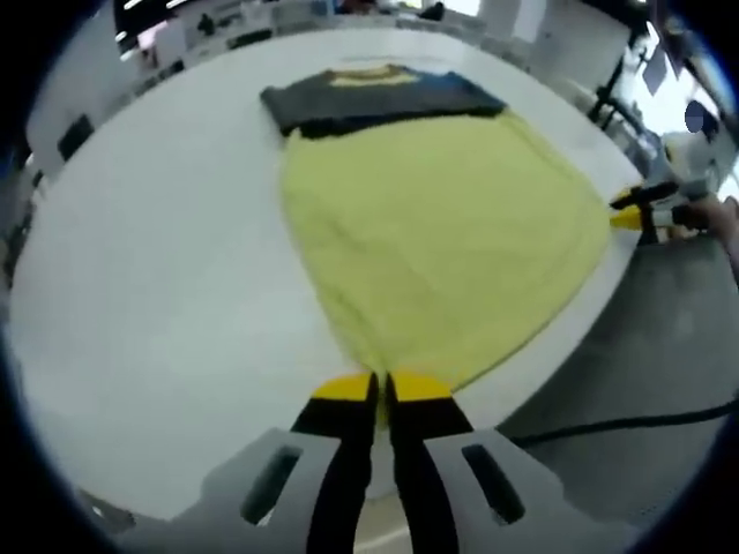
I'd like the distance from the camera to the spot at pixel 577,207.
20.6 centimetres.
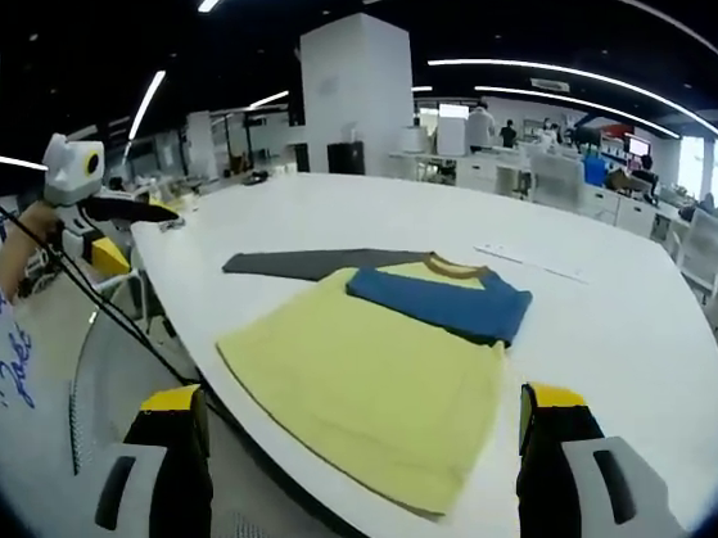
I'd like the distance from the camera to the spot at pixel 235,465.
21.8 centimetres.
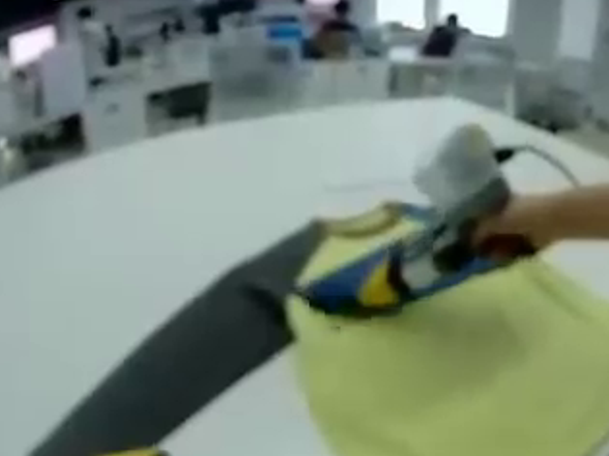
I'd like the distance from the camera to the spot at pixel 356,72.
254.5 centimetres.
